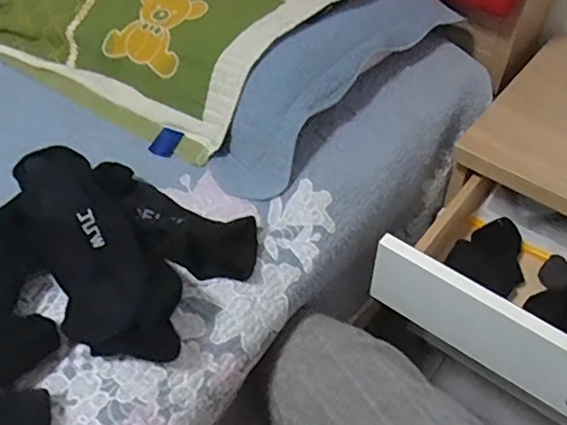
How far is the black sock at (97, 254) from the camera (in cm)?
49.3
